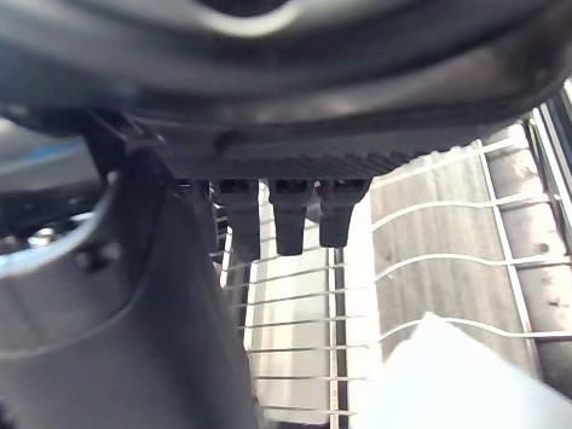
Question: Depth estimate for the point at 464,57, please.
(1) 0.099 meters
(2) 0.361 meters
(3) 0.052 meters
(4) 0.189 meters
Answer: (3)

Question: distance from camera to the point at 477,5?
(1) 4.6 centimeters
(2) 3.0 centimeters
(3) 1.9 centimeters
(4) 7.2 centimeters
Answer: (1)

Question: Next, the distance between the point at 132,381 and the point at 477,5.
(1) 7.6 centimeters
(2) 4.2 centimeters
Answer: (1)

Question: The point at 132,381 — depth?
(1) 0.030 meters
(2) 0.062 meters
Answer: (2)

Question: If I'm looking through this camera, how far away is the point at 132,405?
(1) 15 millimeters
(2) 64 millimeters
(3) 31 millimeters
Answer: (2)

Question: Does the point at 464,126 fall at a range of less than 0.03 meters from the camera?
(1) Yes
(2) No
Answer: (2)

